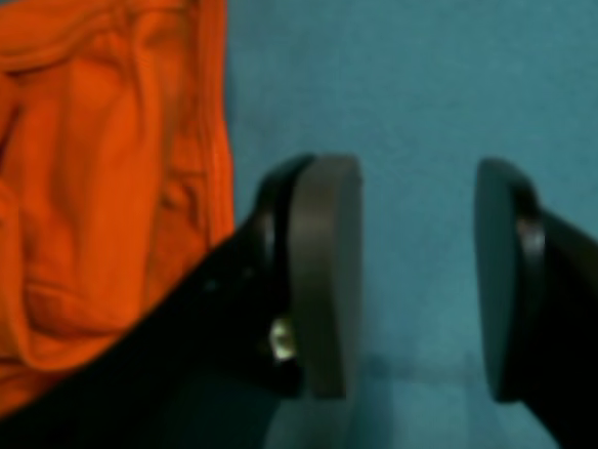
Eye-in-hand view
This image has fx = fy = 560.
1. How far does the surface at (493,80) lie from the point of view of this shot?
17 cm
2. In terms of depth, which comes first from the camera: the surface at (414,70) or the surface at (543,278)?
the surface at (543,278)
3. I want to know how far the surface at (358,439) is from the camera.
18 cm
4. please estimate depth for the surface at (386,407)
18 cm
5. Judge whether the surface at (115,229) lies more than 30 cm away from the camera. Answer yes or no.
no
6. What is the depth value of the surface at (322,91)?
19 cm
